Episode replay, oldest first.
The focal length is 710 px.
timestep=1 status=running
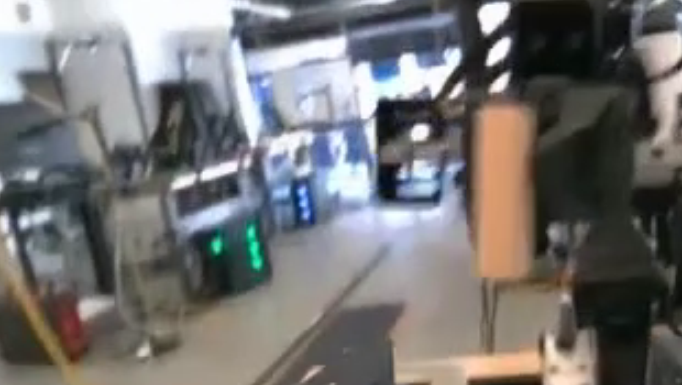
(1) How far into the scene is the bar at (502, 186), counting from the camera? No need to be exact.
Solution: Its depth is about 0.3 m.
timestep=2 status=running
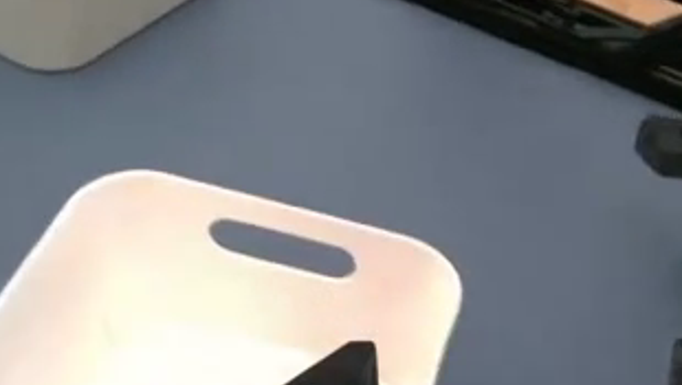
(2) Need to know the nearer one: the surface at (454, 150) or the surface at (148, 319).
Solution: The surface at (148, 319).
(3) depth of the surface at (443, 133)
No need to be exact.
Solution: That's 0.4 m.
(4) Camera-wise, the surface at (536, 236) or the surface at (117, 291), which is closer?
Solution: The surface at (117, 291), it seems.
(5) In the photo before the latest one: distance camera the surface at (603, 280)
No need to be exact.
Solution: Its depth is about 0.6 m.
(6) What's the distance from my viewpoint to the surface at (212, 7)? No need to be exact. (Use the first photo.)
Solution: The depth is 5.0 m.
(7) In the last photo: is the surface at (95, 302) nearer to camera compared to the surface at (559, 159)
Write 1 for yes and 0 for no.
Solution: 1
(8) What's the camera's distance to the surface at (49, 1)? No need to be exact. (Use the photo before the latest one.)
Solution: About 5.0 m from the camera.
